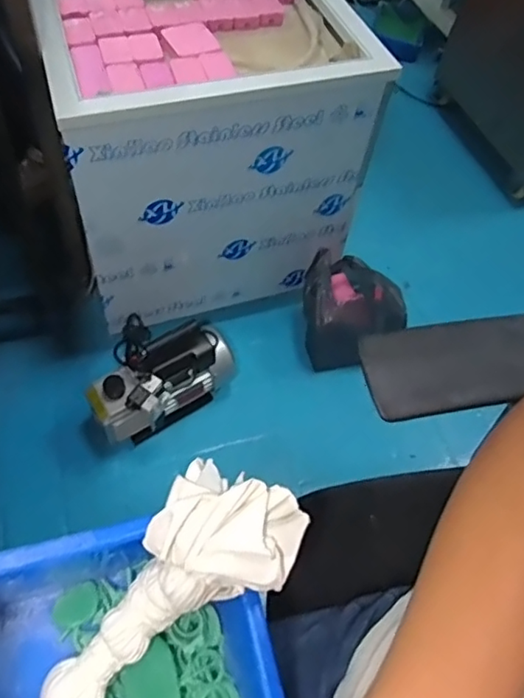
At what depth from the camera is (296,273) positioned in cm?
118.2

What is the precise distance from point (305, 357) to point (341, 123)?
1.650 ft

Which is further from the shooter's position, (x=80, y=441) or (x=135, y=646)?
(x=80, y=441)

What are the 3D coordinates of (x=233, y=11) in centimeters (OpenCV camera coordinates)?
(-4.8, -56.9, 88.6)

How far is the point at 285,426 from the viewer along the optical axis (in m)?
1.16

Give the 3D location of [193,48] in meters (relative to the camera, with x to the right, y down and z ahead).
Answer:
(-0.106, -0.464, 0.817)

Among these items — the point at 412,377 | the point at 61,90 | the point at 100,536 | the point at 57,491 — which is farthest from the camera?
the point at 57,491

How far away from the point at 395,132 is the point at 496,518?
1535 mm

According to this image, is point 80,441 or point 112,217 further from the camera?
point 80,441

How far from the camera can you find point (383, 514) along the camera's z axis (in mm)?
552

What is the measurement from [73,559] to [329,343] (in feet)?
2.62

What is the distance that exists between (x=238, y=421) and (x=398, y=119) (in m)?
1.04

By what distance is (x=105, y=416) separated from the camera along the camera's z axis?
0.99m

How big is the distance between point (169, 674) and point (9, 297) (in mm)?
839

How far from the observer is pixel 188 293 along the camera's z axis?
1114 mm

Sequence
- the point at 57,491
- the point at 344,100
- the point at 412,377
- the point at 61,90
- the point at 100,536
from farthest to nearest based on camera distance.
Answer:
the point at 57,491, the point at 344,100, the point at 61,90, the point at 412,377, the point at 100,536

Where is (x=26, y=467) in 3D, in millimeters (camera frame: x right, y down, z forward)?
(-402, 196, 994)

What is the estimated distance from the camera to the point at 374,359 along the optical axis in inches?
17.24

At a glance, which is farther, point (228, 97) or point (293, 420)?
point (293, 420)

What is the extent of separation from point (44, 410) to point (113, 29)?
2.226 ft

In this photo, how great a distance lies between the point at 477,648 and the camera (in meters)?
0.27

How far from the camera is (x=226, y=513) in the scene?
38.4 cm

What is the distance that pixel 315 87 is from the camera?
2.543 ft
